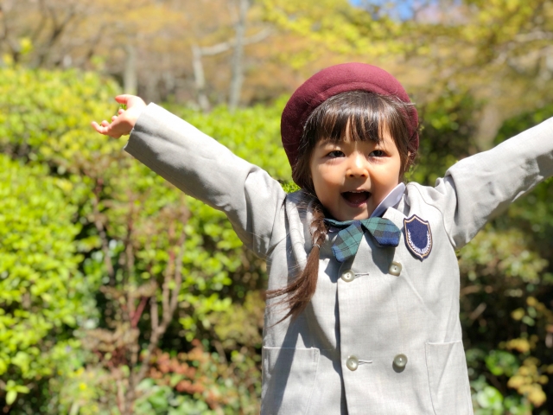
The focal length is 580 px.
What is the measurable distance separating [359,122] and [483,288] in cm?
284

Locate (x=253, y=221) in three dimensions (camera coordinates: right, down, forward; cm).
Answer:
(-6, 4, 155)

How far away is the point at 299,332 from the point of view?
1.50 m

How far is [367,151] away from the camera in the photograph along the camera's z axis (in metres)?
1.49

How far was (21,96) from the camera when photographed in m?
3.83

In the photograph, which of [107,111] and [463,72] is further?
[463,72]

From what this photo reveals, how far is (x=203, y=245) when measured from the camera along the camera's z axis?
139 inches

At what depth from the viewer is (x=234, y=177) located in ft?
4.93

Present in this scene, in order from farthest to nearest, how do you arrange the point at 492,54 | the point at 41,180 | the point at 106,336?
the point at 492,54, the point at 41,180, the point at 106,336

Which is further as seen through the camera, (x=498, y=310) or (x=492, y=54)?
(x=492, y=54)

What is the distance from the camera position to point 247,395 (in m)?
3.30

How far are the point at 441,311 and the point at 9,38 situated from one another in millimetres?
9049

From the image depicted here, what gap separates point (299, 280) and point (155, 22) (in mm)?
10708

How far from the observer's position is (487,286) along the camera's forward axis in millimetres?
3869

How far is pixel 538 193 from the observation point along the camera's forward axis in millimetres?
4754

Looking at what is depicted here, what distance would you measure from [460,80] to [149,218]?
11.0 ft

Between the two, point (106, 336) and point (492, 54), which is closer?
point (106, 336)

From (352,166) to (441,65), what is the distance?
4.25m

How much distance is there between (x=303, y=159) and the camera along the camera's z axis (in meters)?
1.61

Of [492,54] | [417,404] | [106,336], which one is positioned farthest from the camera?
[492,54]

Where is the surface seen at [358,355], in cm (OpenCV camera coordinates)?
(20, 37, 144)

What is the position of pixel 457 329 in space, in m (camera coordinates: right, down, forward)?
(0.49, 0.33, 1.56)

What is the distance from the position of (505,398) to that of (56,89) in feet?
12.0
